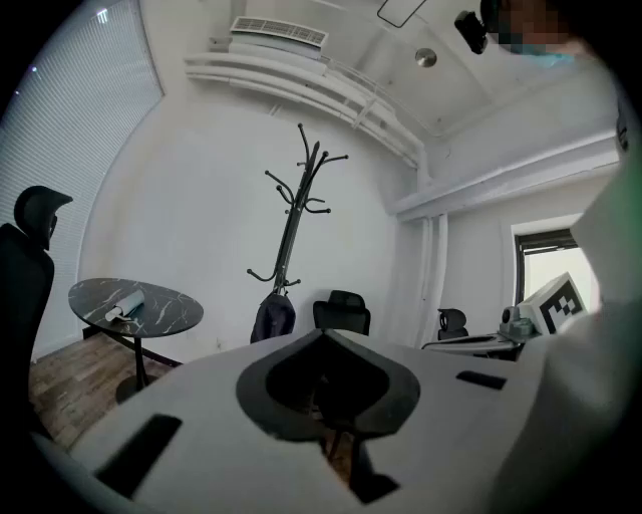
Operator: How do pixel <380, 173> and pixel <258, 127> compare, which is closer to the camera?
Robot: Pixel <258, 127>.
Operator: How do pixel <373, 225> and pixel <314, 254> compare, which is closer to the camera?
Robot: Pixel <314, 254>.
Operator: How do pixel <456, 291> and pixel <353, 119> compare, which is closer to the camera?
Robot: Pixel <456, 291>.
Operator: Is the separation between pixel <250, 238> and the camera under 2 m? Answer yes or no.
Robot: Yes.
